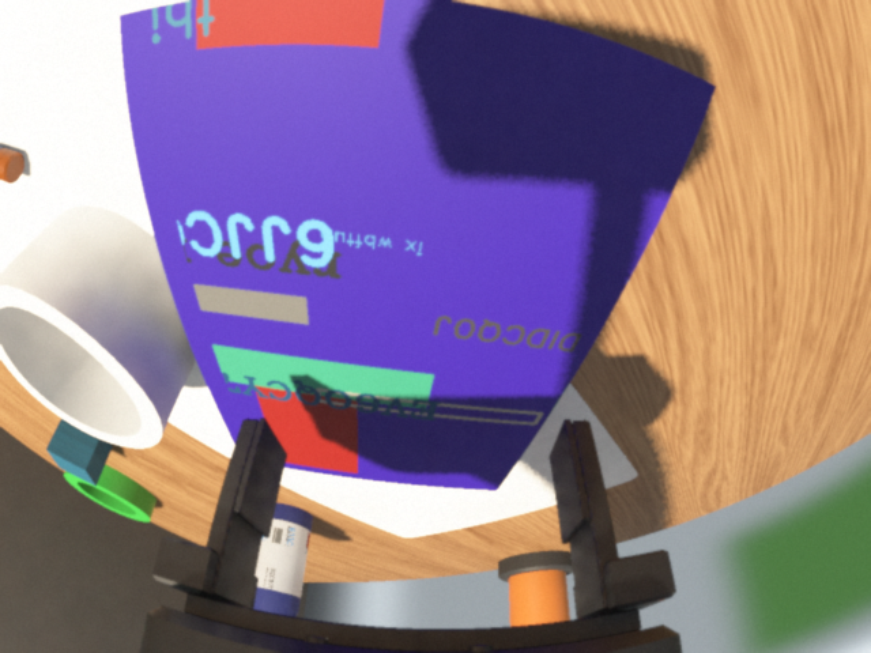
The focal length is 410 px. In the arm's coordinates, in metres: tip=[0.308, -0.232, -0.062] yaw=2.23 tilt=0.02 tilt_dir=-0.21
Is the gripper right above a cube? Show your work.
Cube: pixel (79, 452)
Spot straight below the gripper: (416, 382)
Gap right in the picture ≈ -0.262 m
Gap up in the picture ≈ -0.100 m
Picture right, in the arm's axes = (cos(yaw), sin(yaw)) = (cos(2.23), sin(2.23)) = (-0.612, 0.790)
Picture up, in the arm's axes = (-sin(yaw), cos(yaw)) = (-0.790, -0.612)
Move = gap right × picture right + gap up × picture up = -0.262 × (-0.612, 0.790) + (-0.100) × (-0.790, -0.612) = (0.239, -0.146) m
New position = tip + move = (0.308, -0.232) + (0.239, -0.146) = (0.547, -0.378) m
Length of the move = √(0.239² + (-0.146)²) = 0.280 m
Lined up (within 0.02 m)? 0.280 ≥ 0.02, so no
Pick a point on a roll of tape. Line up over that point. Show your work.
Roll of tape: pixel (108, 314)
Spot straight below the gripper: (416, 382)
Gap right in the picture ≈ -0.094 m
Gap up in the picture ≈ 0.045 m
Picture right, in the arm's axes = (cos(yaw), sin(yaw)) = (cos(2.23), sin(2.23)) = (-0.612, 0.790)
Picture up, in the arm's axes = (-sin(yaw), cos(yaw)) = (-0.790, -0.612)
Move = gap right × picture right + gap up × picture up = -0.094 × (-0.612, 0.790) + 0.045 × (-0.790, -0.612) = (0.022, -0.102) m
New position = tip + move = (0.308, -0.232) + (0.022, -0.102) = (0.330, -0.334) m
Length of the move = √(0.022² + (-0.102)²) = 0.104 m
Lined up to begin with (within 0.02 m)? 0.104 ≥ 0.02, so no
